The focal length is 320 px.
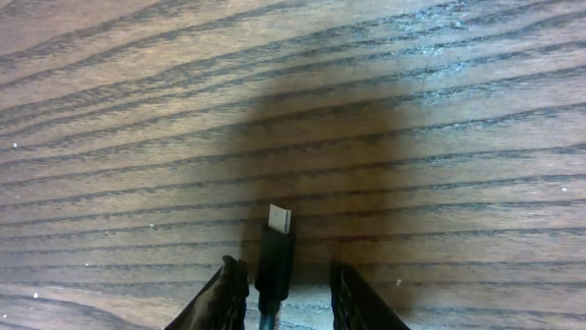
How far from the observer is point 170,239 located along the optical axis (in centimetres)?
10.9

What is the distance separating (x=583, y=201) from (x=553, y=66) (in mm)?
37

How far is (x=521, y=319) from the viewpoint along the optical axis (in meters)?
0.090

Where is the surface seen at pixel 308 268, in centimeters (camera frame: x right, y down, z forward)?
(0.5, 3.3, 10.0)

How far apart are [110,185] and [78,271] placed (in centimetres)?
3.8

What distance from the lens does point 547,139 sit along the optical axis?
0.270 feet

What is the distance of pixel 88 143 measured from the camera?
111 mm

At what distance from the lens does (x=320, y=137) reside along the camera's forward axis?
94mm

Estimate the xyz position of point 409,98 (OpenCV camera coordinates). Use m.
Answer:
(0.032, -0.018, 0.088)

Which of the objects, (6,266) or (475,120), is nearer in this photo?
(475,120)

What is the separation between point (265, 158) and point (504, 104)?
68 millimetres

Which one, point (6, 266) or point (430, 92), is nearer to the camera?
point (430, 92)

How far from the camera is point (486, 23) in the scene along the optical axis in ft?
0.267

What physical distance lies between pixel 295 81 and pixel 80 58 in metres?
0.074

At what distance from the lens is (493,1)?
0.081 metres

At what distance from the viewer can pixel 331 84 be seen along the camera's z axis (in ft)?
0.300

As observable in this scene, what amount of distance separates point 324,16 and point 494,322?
10.1cm

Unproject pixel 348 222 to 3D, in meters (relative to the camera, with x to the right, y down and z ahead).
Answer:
(0.017, 0.017, 0.096)

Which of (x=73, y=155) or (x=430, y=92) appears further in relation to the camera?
(x=73, y=155)

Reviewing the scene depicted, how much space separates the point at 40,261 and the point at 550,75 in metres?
0.179

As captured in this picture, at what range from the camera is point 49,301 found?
0.124m
